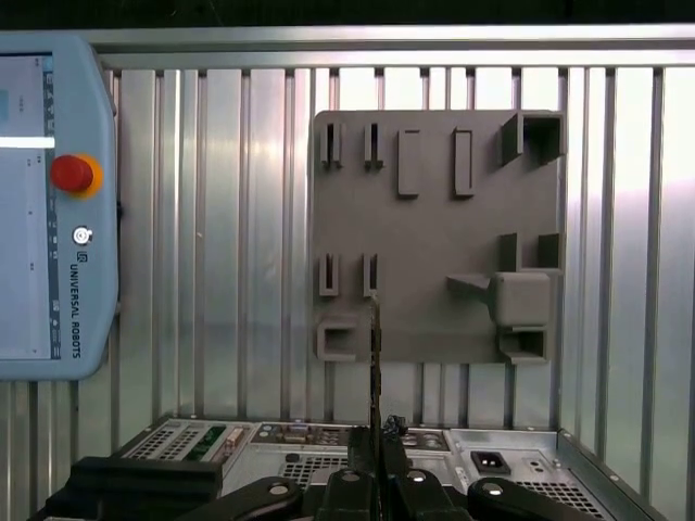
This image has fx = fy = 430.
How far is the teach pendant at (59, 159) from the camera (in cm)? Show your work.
Real size ≈ 28.9 cm
Edge pixels: (59, 33), (59, 379)
Size in pixels = 379 - 33 = 346 px
Distance = focal length · real size / size in pixels = 430 · 28.9 / 346 = 35.9 cm
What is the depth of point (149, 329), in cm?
38.8
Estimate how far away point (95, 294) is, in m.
0.355
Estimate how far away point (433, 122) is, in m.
0.364
